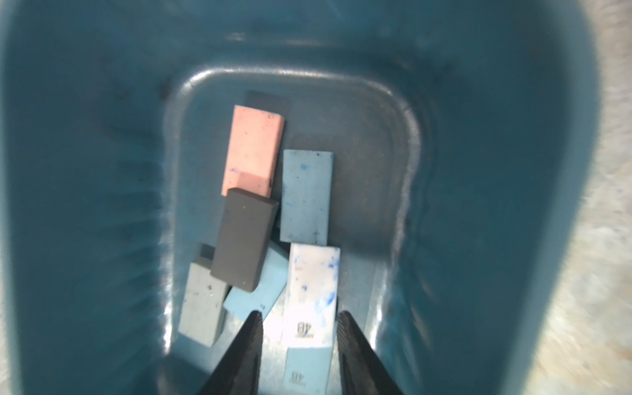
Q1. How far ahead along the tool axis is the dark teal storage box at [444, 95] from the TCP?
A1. 0.024 m

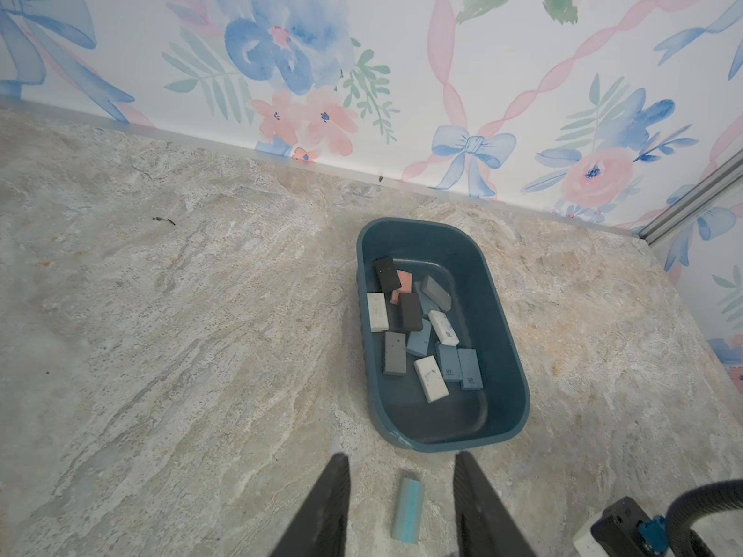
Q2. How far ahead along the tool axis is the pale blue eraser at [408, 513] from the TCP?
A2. 0.098 m

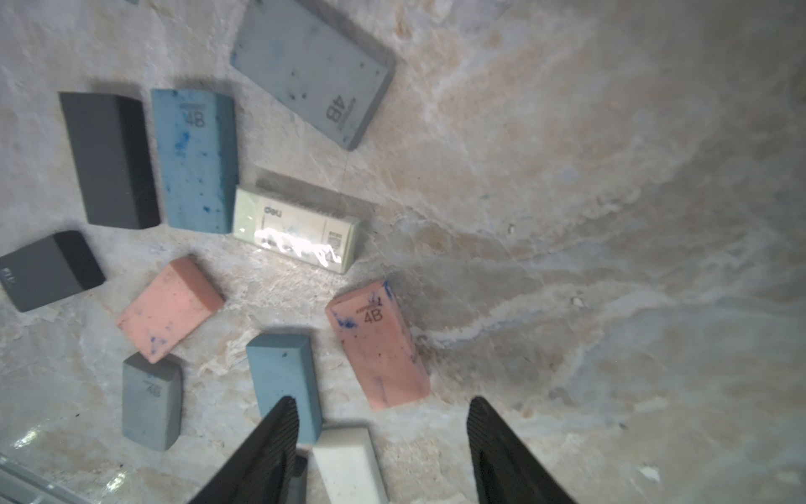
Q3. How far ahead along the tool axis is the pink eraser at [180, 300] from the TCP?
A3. 0.031 m

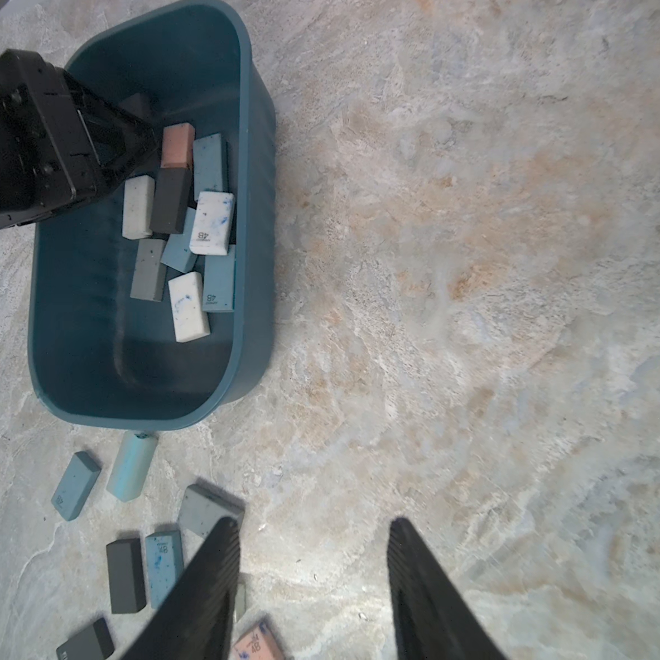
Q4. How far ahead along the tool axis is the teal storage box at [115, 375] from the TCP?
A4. 0.180 m

